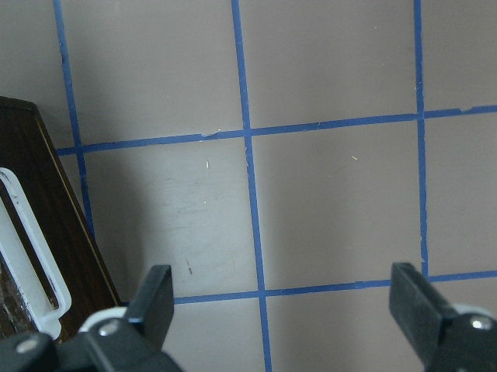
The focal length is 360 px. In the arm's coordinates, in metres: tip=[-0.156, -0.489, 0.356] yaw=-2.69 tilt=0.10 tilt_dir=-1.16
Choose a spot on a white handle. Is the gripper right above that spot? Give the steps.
White handle: pixel (45, 317)
Spot straight below the gripper: (268, 185)
Error right in the picture ≈ -0.224 m
Error up in the picture ≈ -0.109 m
Picture right, in the arm's axes = (cos(yaw), sin(yaw)) = (cos(-2.69), sin(-2.69)) = (-0.900, -0.436)
Picture up, in the arm's axes = (-sin(yaw), cos(yaw)) = (0.436, -0.900)
Move = error right · picture right + error up · picture up = -0.224 · (-0.900, -0.436) + (-0.109) · (0.436, -0.900) = (0.154, 0.196) m
Target = tip + move = (-0.156, -0.489) + (0.154, 0.196) = (-0.002, -0.293) m
Length of the move = √(0.154² + 0.196²) = 0.249 m
Lined up (within 0.02 m)? 0.249 ≥ 0.02, so no
